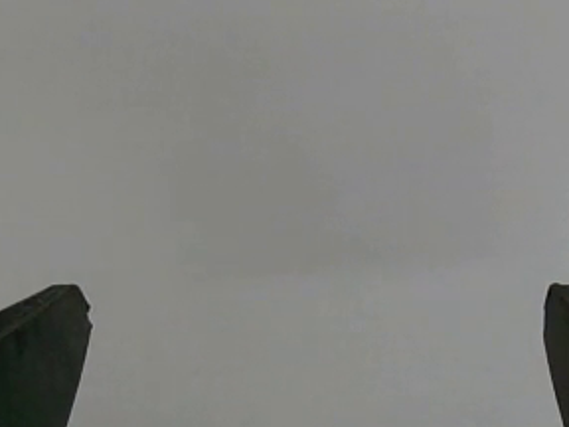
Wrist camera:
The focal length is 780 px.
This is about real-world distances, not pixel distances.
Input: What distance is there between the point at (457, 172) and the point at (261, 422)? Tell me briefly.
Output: ~13.4cm
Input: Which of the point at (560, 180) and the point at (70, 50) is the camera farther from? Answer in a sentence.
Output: The point at (70, 50) sits farther back.
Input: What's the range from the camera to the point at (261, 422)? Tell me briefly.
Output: 33.1cm or so.
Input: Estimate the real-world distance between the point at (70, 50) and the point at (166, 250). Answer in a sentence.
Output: I'd say 11.9cm.
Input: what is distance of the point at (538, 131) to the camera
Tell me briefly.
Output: Looks like 31.3cm.
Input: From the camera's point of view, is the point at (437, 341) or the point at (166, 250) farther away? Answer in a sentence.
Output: That's the point at (166, 250).
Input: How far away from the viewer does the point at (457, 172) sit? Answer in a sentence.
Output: I'd say 32.1cm.
